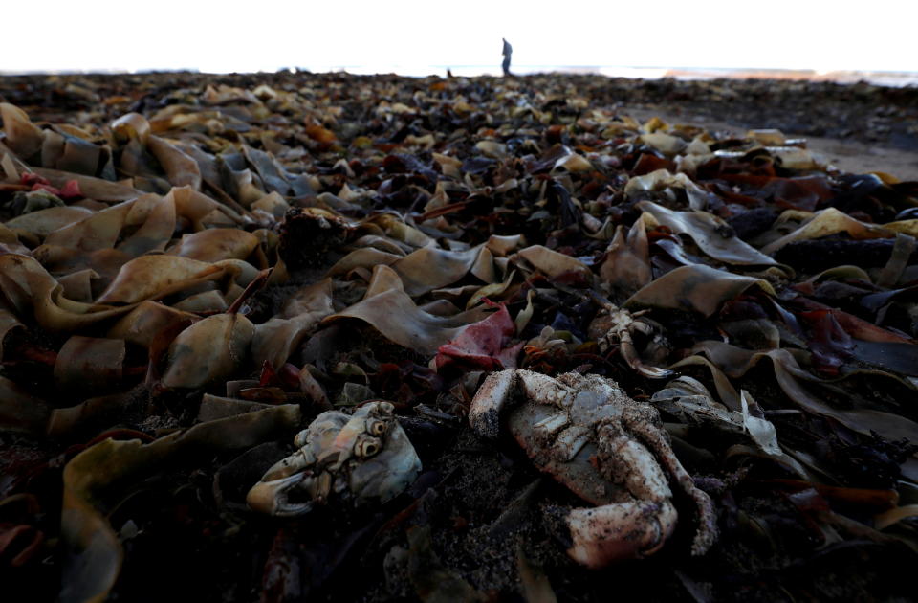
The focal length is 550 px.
Prompt: The crab claw located at column 619, row 531 is how far from the camera? Measure in inches. Leave out the unit.
Response: 10.9

Prompt: If I'm looking through this camera, how far away is the crab leg located at column 677, row 476? Measure in inches. Leave out the unit.
Response: 11.8

Prompt: Is distance camera to the surface at column 852, row 430 smaller than 8 inches? Reply YES or NO.
Response: NO

Prompt: Give an estimate of the distance between the crab leg located at column 677, row 476 and the crab claw located at column 619, row 531. Measure in inches. Leave out the unit.
Response: 2.0

Prompt: What's the range from the camera to the surface at column 514, row 421? Measure in inches. Leave out the unit.
Response: 14.6

